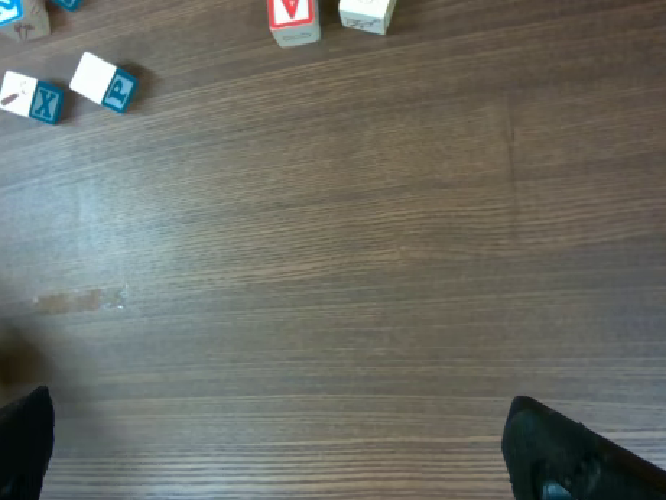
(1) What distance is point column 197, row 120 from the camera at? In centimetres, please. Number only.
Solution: 34.4
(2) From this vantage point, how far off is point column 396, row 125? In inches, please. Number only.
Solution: 12.9
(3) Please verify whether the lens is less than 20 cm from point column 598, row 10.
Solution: nope
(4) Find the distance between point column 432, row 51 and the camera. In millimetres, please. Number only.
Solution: 323
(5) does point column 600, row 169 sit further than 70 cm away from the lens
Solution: nope
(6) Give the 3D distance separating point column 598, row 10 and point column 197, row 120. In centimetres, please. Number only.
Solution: 27.4
